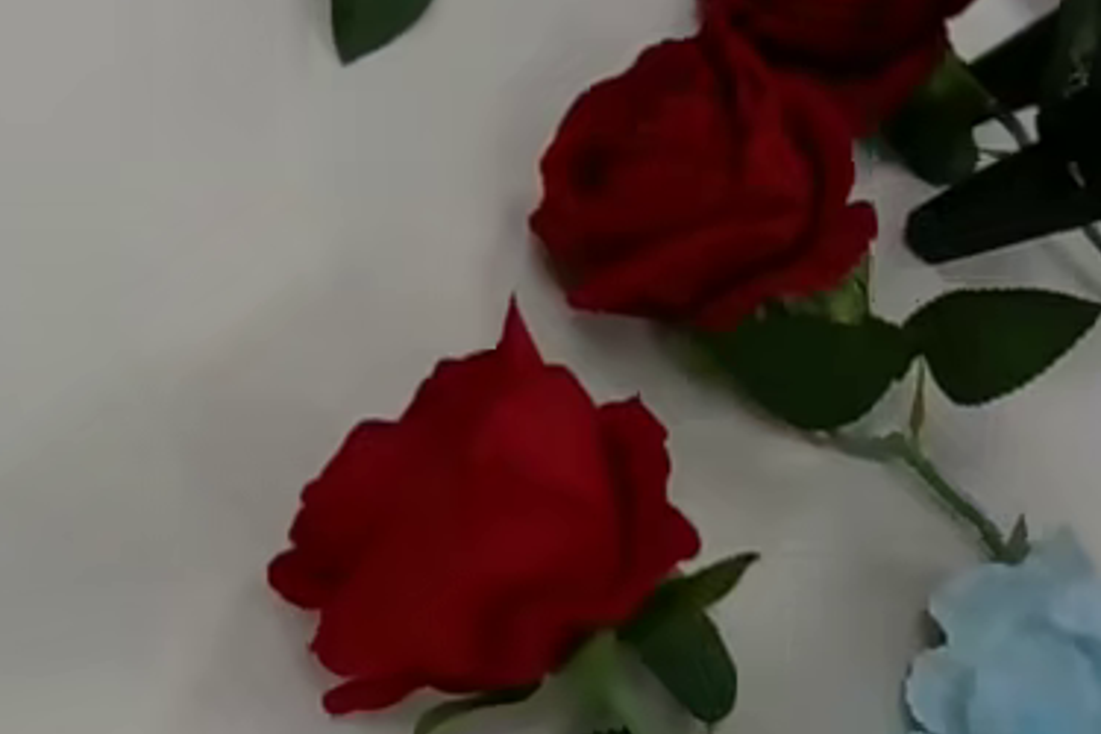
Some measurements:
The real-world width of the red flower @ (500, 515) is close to 8.2 cm.
